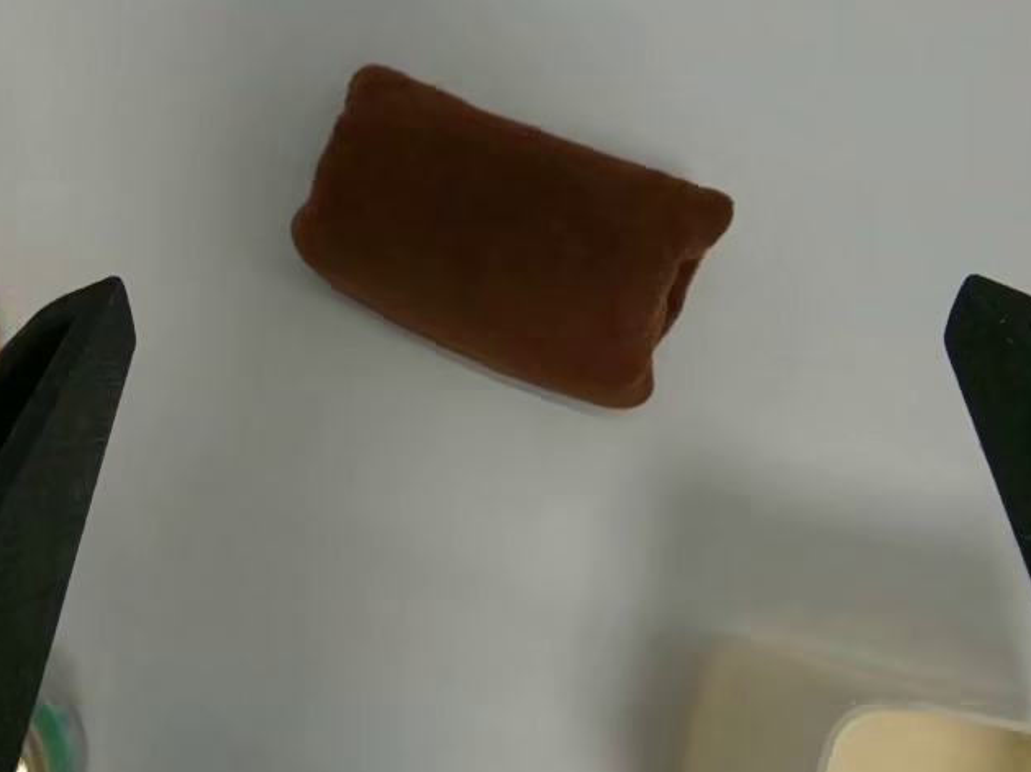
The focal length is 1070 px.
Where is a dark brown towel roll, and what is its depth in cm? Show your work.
Position in the image: (497, 233)
Edges: (463, 352), (545, 133)
Apparent span = √((545 − 463)² + (352 − 133)²) = 234 px
Real span ≈ 7.0 cm
Depth = focal length × real span ÷ apparent span = 1070 × 7.0 ÷ 234 = 32.0 cm
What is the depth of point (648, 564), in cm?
34.9
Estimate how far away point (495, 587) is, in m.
0.349
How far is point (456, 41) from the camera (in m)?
0.374
